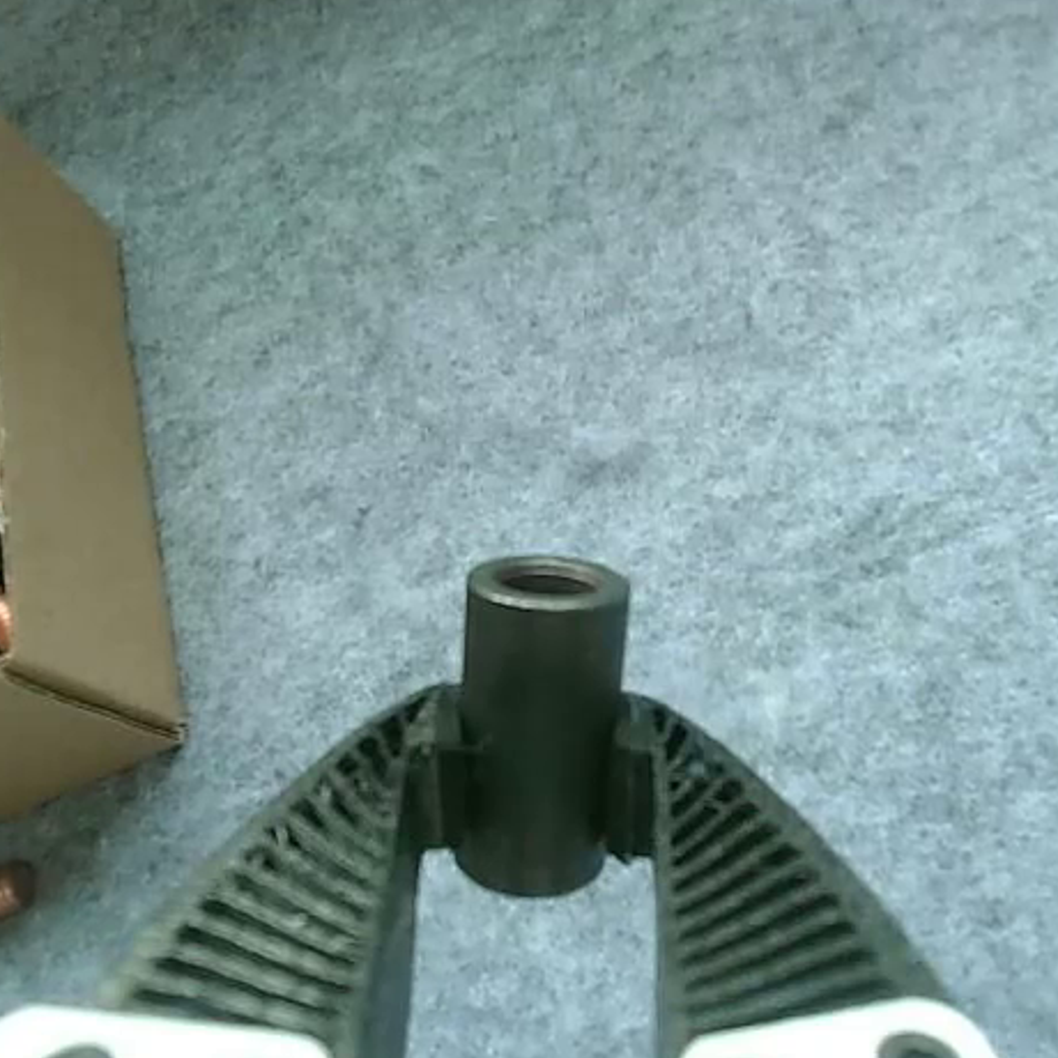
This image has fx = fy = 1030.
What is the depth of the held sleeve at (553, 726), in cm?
11.4
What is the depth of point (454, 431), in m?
0.221
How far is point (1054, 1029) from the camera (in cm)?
14.9
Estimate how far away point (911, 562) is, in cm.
18.2
